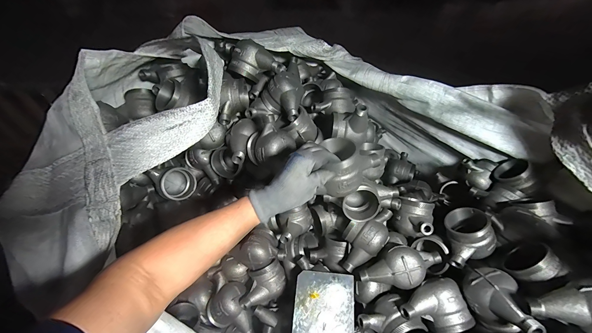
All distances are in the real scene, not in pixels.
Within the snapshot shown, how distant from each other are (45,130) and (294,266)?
1.977ft

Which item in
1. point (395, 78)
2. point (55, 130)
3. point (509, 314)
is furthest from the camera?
point (395, 78)

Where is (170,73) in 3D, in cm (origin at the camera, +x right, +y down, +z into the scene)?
(-31.8, -23.4, 63.7)

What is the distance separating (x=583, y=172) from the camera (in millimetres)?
294

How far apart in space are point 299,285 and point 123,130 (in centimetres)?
44.6

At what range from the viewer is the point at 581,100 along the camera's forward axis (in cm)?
33.2

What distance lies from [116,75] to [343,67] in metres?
0.62

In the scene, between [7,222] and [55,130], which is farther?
[55,130]

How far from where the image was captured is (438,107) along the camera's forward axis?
2.261ft

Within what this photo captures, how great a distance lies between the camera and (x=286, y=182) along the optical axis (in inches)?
13.95

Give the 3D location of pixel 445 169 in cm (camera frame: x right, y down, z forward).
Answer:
(53.4, 1.1, 90.1)

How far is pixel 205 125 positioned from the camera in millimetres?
426

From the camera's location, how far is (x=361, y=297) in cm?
53.8

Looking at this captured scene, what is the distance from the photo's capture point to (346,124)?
0.56 metres

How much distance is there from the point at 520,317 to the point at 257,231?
512mm

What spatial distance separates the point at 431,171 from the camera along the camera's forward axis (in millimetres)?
965

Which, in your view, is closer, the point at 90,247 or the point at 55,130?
the point at 90,247

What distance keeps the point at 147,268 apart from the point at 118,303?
4.9 centimetres

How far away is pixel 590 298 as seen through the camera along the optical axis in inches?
13.35

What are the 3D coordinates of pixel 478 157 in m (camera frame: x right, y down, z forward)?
(0.533, -0.027, 0.739)

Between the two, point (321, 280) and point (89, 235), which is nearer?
point (89, 235)

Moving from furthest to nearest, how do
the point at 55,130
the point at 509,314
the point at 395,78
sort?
the point at 395,78 > the point at 55,130 > the point at 509,314

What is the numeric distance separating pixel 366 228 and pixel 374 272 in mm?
89
